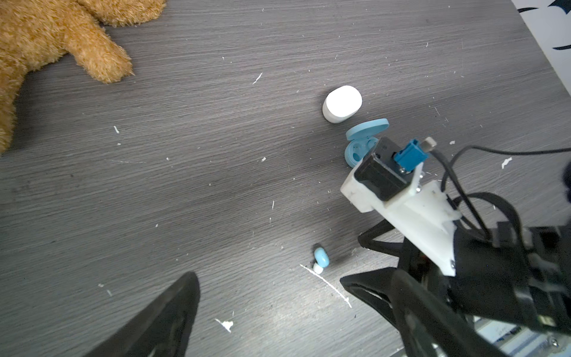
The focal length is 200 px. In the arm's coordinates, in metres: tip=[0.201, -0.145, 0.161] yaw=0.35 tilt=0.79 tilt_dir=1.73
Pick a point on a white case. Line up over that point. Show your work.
White case: pixel (342, 103)
Going straight down, the gripper lands at: (266, 257)
Error right in the image ~ 0.099 m
Error up in the image ~ 0.189 m
Image right, in the arm's axes = (cos(yaw), sin(yaw)) = (cos(0.35), sin(0.35)) = (0.939, 0.343)
Image up, in the arm's axes = (-sin(yaw), cos(yaw)) = (-0.343, 0.939)
Move = error right * image right + error up * image up = 0.099 * (0.939, 0.343) + 0.189 * (-0.343, 0.939) = (0.028, 0.211) m
Goal = tip + move = (0.201, -0.145) + (0.028, 0.211) = (0.229, 0.066) m
Distance to move = sqrt(0.028**2 + 0.211**2) = 0.213 m
Lined up before moving (within 0.02 m)? 0.213 >= 0.02, so no
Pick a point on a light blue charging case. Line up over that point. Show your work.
Light blue charging case: pixel (360, 148)
Going straight down, the gripper lands at: (266, 257)
Error right in the image ~ 0.126 m
Error up in the image ~ 0.132 m
Image right, in the arm's axes = (cos(yaw), sin(yaw)) = (cos(0.35), sin(0.35)) = (0.939, 0.343)
Image up, in the arm's axes = (-sin(yaw), cos(yaw)) = (-0.343, 0.939)
Move = error right * image right + error up * image up = 0.126 * (0.939, 0.343) + 0.132 * (-0.343, 0.939) = (0.073, 0.167) m
Goal = tip + move = (0.201, -0.145) + (0.073, 0.167) = (0.274, 0.022) m
Distance to move = sqrt(0.073**2 + 0.167**2) = 0.182 m
Lined up before moving (within 0.02 m)? 0.182 >= 0.02, so no
